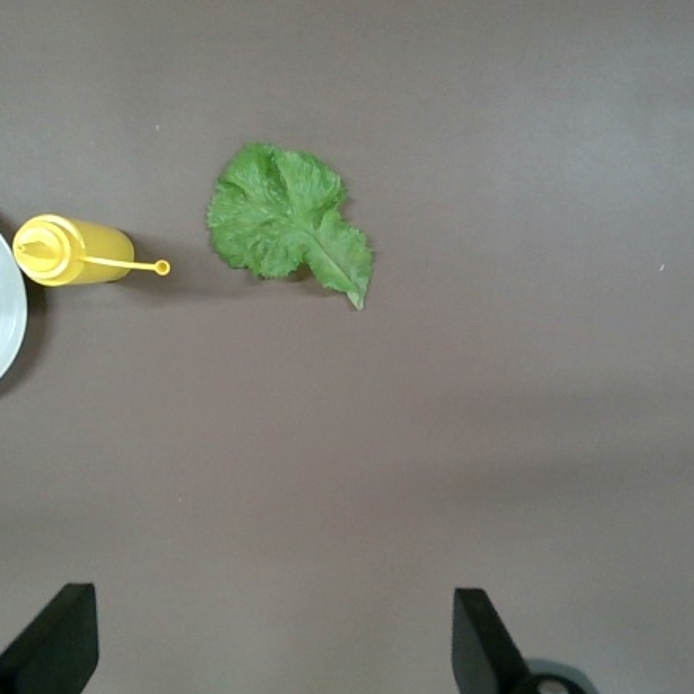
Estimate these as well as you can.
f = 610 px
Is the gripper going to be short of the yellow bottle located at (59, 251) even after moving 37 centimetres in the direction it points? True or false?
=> false
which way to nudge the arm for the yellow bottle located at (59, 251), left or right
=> left
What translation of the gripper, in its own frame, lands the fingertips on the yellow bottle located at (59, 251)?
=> left: 15.9 centimetres / up: 11.7 centimetres / forward: 25.4 centimetres
